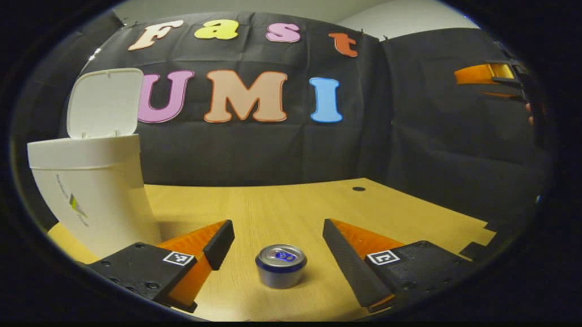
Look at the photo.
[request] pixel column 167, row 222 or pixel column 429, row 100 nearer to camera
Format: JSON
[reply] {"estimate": "pixel column 167, row 222"}
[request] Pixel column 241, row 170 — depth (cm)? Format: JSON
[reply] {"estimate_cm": 76.8}
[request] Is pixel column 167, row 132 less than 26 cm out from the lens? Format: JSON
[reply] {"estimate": false}
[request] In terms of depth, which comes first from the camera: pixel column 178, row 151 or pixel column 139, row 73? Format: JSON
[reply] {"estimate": "pixel column 139, row 73"}
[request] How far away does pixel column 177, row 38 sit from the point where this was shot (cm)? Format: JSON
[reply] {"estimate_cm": 52.4}
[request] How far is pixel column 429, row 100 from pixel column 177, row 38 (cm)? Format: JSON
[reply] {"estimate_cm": 132.3}
